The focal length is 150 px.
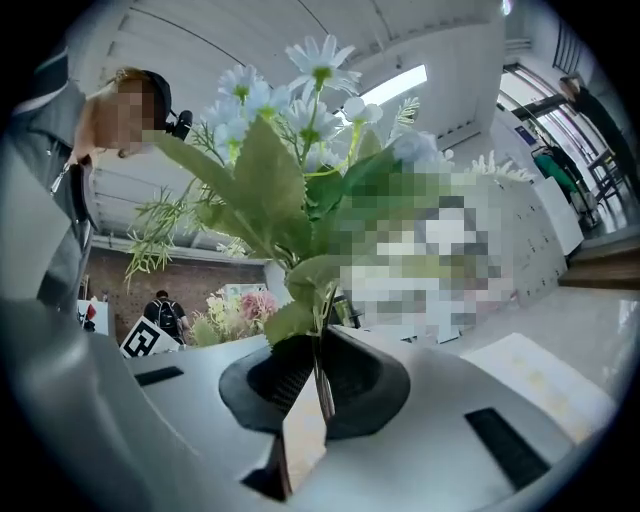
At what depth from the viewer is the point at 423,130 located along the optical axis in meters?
1.736
